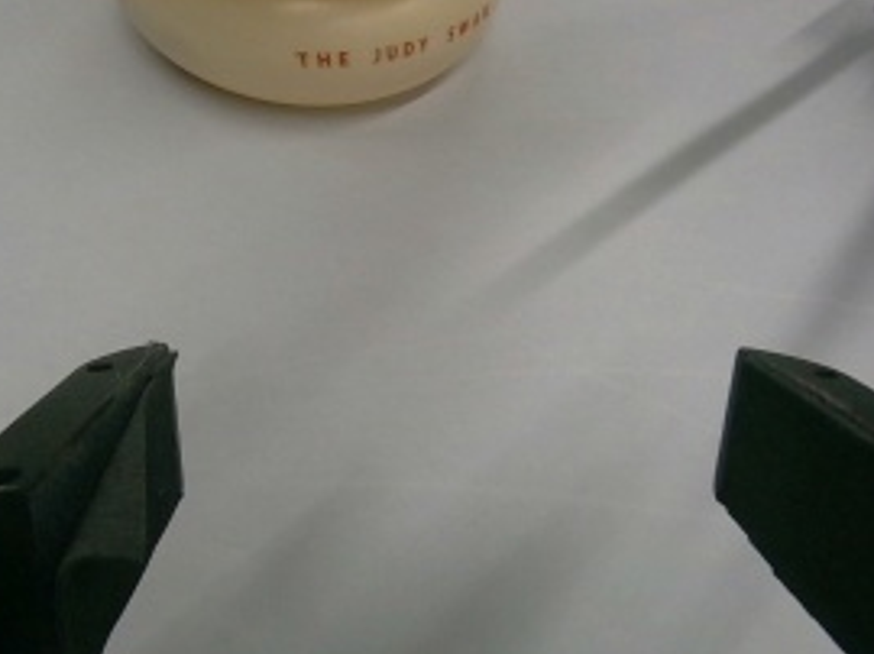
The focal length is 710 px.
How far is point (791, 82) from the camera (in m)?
0.204
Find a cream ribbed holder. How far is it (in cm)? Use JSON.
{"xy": [315, 37], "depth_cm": 15.4}
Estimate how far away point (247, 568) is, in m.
0.122
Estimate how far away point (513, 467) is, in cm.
13.6
